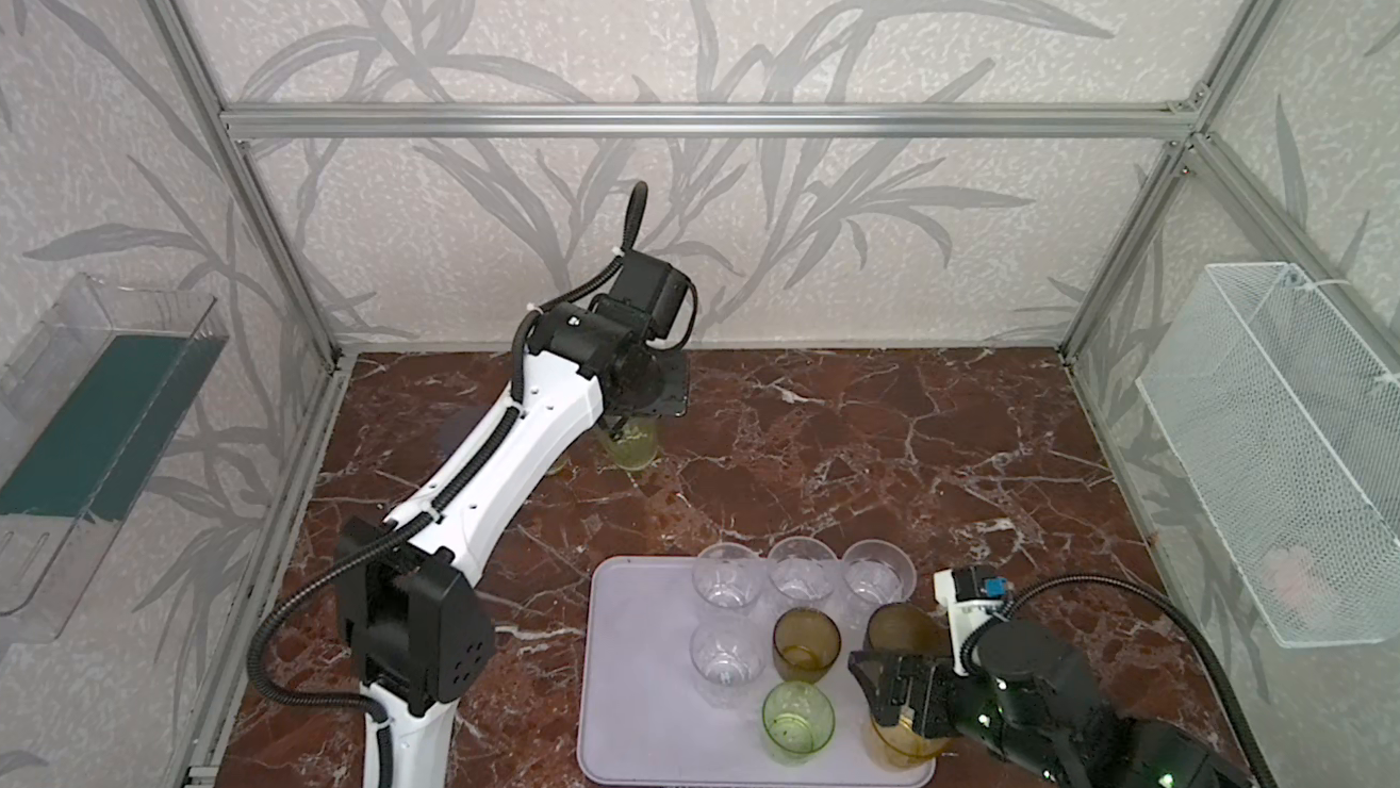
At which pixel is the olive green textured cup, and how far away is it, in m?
(804, 645), 0.906 m
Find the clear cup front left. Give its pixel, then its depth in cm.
(726, 574), 92.7 cm
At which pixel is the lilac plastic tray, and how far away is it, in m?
(673, 685), 0.893 m
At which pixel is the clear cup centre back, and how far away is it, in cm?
(803, 570), 93.6 cm
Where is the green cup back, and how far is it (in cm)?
(795, 715), 86.5 cm
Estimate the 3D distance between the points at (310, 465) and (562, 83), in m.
0.637
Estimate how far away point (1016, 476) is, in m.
1.091
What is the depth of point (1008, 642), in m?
0.582
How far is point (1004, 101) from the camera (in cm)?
97.5
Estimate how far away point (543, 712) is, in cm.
87.7
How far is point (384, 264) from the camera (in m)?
1.160
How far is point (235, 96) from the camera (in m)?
0.957
